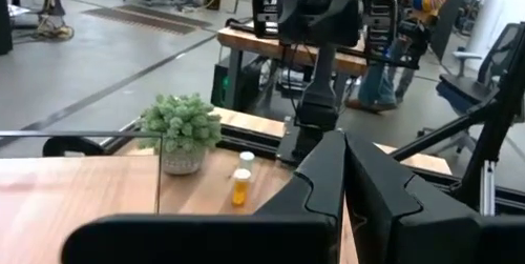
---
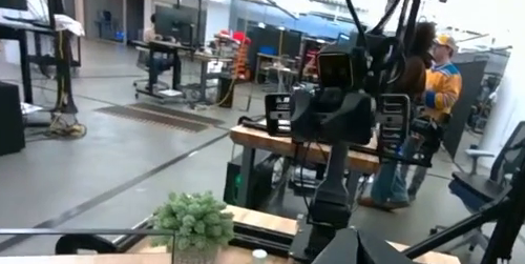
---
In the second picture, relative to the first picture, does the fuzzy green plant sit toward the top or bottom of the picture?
bottom
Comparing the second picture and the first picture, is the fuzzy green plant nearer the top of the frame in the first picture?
yes
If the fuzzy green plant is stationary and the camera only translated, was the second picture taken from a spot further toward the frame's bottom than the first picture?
no
